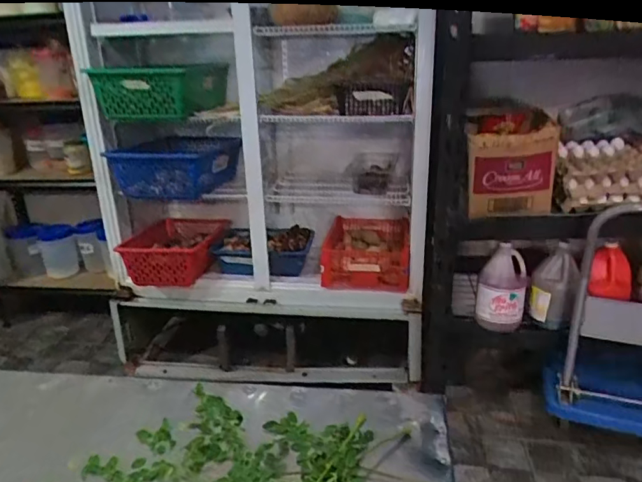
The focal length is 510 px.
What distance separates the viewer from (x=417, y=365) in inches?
78.79

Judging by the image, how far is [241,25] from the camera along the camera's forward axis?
1557 millimetres

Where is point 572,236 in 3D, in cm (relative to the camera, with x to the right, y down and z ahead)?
(89.9, -1.5, 181.3)

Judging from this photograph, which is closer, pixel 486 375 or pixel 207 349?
pixel 486 375

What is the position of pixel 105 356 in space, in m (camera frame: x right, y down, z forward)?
(-1.028, 0.548, 2.422)

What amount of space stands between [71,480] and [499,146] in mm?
1344

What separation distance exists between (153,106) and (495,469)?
1655mm

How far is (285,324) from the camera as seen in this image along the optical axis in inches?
85.15

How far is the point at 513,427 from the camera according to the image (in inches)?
72.91

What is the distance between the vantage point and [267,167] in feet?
7.456

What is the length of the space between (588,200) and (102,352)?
2178mm

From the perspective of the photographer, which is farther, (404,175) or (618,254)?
(404,175)

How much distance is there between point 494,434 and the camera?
1.829 m

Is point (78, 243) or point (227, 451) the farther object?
point (78, 243)

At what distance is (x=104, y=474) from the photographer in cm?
62.3

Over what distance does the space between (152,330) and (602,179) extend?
1.824 metres

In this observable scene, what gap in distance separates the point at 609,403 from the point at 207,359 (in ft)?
5.138

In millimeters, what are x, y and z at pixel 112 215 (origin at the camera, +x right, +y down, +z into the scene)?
(-835, -101, 2032)

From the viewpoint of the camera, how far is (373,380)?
6.737ft

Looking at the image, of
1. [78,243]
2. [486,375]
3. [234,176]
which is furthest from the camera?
[78,243]

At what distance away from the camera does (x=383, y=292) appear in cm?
195.1

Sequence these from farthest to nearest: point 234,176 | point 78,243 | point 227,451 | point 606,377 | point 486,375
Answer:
point 78,243 > point 234,176 > point 486,375 > point 606,377 > point 227,451

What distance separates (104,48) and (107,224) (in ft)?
2.333
